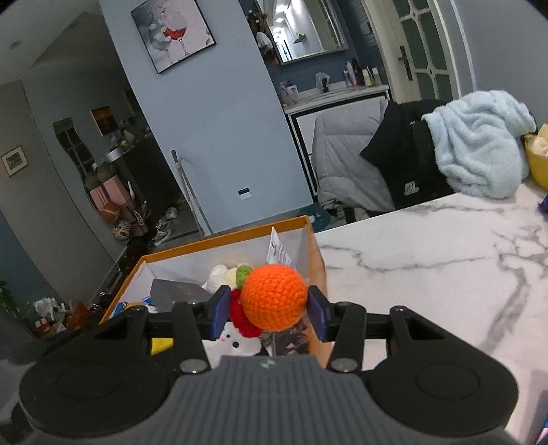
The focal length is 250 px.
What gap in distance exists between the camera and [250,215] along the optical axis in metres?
2.013

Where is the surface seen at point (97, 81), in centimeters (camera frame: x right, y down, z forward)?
(-231.7, -199.7, 242.1)

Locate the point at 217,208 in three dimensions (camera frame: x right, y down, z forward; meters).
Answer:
(-0.411, -0.173, 1.966)

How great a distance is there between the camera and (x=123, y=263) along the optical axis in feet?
7.041

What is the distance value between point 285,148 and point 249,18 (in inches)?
38.89

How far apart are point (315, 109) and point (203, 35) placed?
3.028ft

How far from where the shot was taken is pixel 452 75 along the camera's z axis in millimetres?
735

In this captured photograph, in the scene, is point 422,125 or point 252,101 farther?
point 252,101

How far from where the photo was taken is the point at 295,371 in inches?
2.16

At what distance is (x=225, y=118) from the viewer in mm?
1594

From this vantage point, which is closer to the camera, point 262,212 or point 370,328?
point 370,328

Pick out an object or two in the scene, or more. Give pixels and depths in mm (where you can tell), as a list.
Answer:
- white marble table [445, 260]: 322 mm
- light-blue towel [480, 151]: 378 mm
- crocheted orange-and-red fruit toy [272, 301]: 124 mm
- yellow bowl [538, 161]

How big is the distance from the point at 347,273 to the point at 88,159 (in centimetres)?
296.7

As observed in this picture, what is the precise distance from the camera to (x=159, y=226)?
2.723 m

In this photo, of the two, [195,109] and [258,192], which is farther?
[258,192]

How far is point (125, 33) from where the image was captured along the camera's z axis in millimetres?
1189

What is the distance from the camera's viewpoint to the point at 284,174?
1.823m

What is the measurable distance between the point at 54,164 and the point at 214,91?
1.773m
